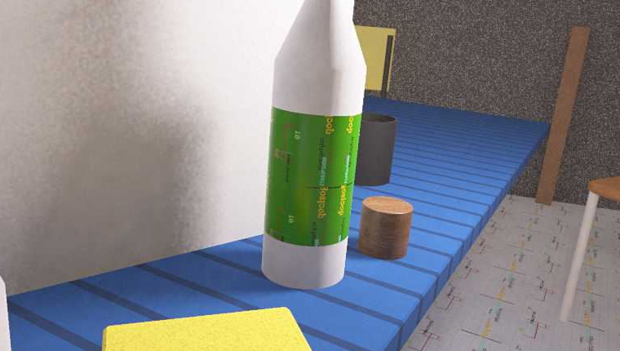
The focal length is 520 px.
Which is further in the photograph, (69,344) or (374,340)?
(374,340)

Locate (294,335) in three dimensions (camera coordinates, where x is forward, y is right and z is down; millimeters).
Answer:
(307, -9, 95)

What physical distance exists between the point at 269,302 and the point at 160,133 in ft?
0.55

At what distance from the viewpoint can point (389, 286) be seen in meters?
0.46

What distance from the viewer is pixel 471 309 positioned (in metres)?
1.67

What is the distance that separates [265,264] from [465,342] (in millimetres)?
1206

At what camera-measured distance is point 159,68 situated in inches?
16.78

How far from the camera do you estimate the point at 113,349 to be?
0.922 feet

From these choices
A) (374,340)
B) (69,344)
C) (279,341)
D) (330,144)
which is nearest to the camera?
(279,341)

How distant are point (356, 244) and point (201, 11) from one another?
10.80 inches

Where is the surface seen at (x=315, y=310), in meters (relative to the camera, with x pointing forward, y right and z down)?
(0.411, 0.004, 0.107)

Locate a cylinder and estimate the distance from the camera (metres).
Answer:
[384,228], 0.502 metres

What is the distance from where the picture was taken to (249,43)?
476 mm

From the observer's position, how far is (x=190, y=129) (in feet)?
1.51

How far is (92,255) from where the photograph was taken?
43.1 centimetres

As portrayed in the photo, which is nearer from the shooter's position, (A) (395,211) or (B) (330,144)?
(B) (330,144)

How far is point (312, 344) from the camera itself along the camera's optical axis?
36.6cm

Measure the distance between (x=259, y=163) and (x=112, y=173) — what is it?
0.485ft
